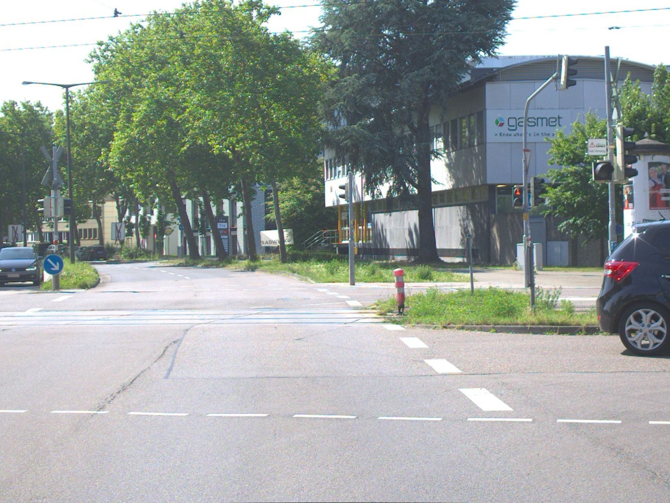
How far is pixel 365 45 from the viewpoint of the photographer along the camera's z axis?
65.6m

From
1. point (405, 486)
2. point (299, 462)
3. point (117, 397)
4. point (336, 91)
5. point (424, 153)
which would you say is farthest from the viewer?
point (424, 153)

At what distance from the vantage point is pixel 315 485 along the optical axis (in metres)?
8.56

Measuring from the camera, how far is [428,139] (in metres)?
66.4

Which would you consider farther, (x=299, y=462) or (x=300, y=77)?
(x=300, y=77)

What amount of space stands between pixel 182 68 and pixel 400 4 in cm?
1480

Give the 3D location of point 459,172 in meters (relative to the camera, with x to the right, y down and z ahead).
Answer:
(6.40, -4.03, 73.41)

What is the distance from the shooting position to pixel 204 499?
8.22 m

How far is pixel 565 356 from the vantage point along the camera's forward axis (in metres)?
16.7

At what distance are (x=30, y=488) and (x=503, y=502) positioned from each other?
2817 mm

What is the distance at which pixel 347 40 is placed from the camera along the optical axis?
67.3m

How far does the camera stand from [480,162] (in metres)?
69.5

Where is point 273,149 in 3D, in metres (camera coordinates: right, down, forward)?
(-2.66, -4.41, 62.29)

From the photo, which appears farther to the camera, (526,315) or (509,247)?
(509,247)

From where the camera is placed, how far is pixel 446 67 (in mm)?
64475

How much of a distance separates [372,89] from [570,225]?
35.8ft

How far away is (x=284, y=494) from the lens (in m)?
8.31

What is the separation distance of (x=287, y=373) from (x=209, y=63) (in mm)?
49175

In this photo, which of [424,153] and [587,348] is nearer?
[587,348]

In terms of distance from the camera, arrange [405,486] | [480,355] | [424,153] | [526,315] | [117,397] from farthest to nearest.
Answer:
1. [424,153]
2. [526,315]
3. [480,355]
4. [117,397]
5. [405,486]

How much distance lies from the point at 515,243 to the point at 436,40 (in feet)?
32.6

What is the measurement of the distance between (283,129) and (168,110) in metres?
11.9

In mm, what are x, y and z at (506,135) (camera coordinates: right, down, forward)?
(7930, -5340, 66446)
